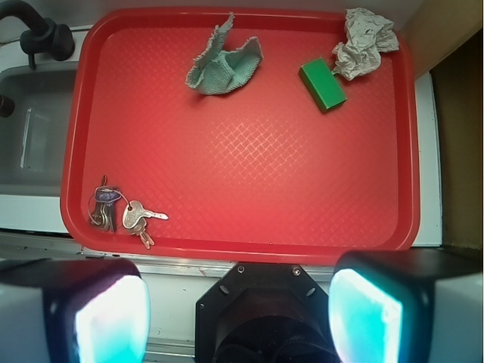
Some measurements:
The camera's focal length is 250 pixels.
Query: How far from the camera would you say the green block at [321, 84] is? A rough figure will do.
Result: Maybe 30 cm.
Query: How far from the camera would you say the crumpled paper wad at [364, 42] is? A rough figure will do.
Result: Maybe 28 cm.
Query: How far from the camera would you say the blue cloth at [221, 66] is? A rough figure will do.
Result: Maybe 29 cm.
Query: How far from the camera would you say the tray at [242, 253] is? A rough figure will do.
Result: Maybe 28 cm.
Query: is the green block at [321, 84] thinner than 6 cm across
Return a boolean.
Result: true
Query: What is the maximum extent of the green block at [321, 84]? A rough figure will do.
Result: Roughly 6 cm at its longest.
